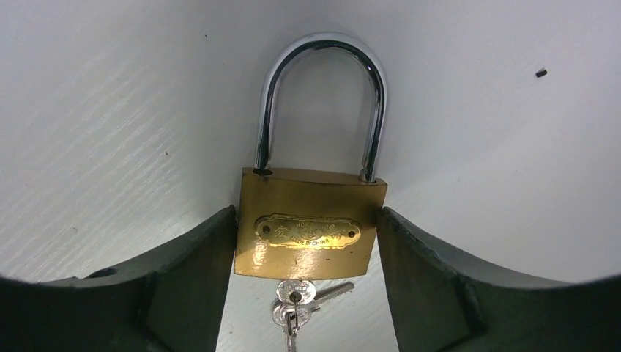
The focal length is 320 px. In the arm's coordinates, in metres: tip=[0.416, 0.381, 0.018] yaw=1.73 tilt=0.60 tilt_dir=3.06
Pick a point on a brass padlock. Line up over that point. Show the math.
Brass padlock: at (309, 209)
Spot straight below the gripper: (305, 212)
Gap right in the image: about 0.000 m
Gap up in the image: about 0.006 m
Image right, in the arm's axes = (cos(yaw), sin(yaw)) = (cos(1.73), sin(1.73)) = (-0.159, 0.987)
Image up, in the arm's axes = (-sin(yaw), cos(yaw)) = (-0.987, -0.159)
Move = gap right * image right + gap up * image up = 0.000 * (-0.159, 0.987) + 0.006 * (-0.987, -0.159) = (-0.006, -0.001) m
Goal = tip + move = (0.416, 0.381) + (-0.006, -0.001) = (0.410, 0.380) m
Distance to move = sqrt((-0.006)^2 + (-0.001)^2) = 0.006 m
Lined up to begin with (within 0.02 m)? 0.006 < 0.02, so yes
